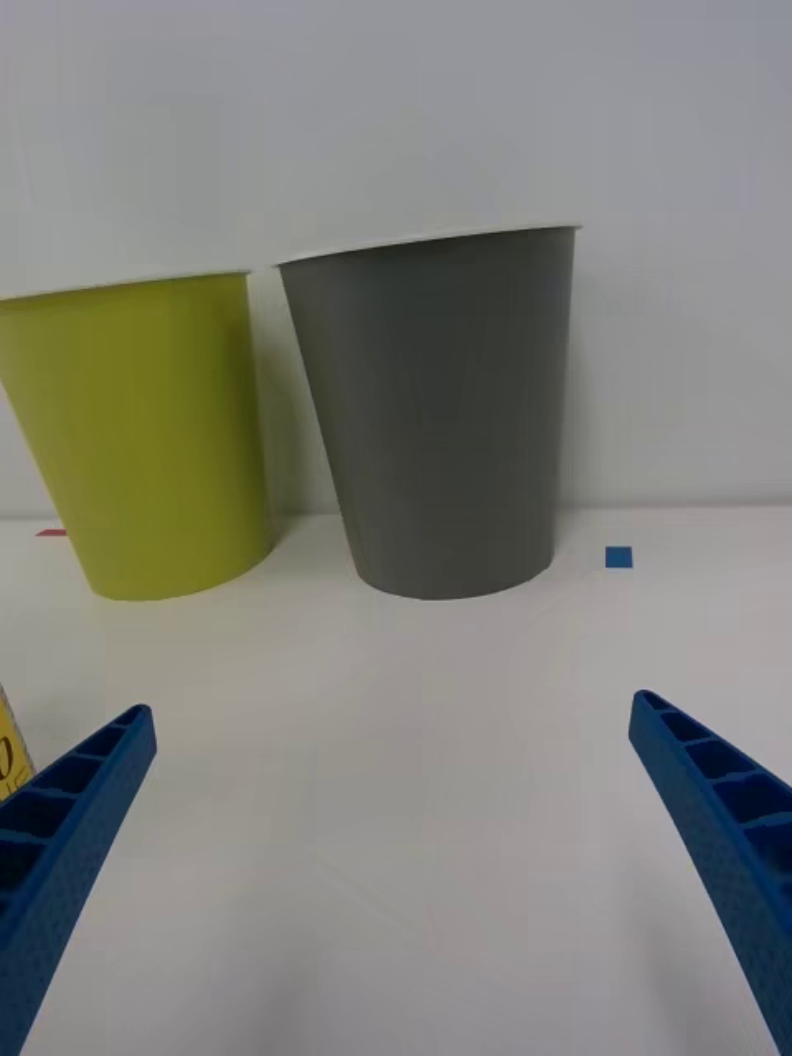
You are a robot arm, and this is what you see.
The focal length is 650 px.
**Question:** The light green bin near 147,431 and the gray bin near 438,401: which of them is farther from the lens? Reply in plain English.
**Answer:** Of the light green bin near 147,431 and the gray bin near 438,401, the more remote from the camera is the light green bin.

